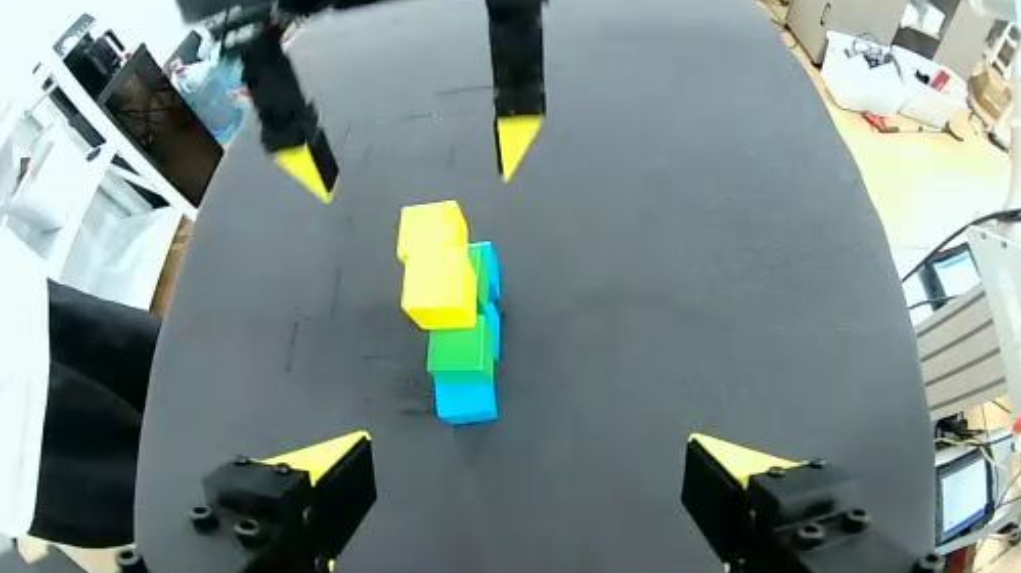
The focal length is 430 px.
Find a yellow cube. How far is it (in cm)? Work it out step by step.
Pixel: (432, 224)
Opposite edges: (398, 236), (463, 218)
Span in the image = √((463 - 398)² + (236 - 218)²) = 67 px
Actual span ≈ 3.6 cm
Distance = focal length × actual span / span in the image = 430 × 3.6 / 67 = 23.1 cm
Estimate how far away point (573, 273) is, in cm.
29.7
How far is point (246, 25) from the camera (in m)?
0.110
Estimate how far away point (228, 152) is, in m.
0.409
